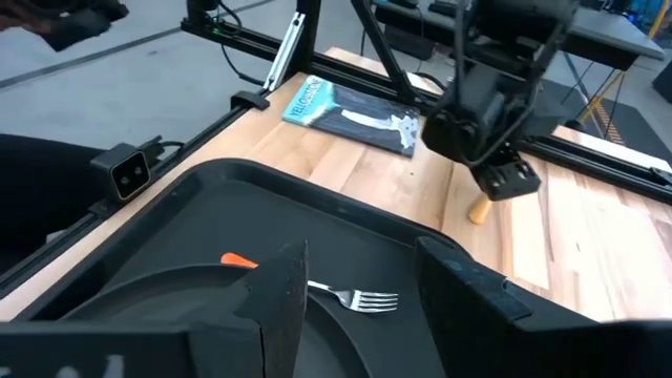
(1) Can you tell how far the surface at [607, 83] is from the camera, in cm?
Solution: 105.7 centimeters
(2) Tell me the distance between the camera and the fork seen at [341, 295]. Give it in cm.
Solution: 32.8 centimeters
(3) So how far away from us is the surface at [177, 282] in this picture, in cm?
Solution: 28.2 centimeters
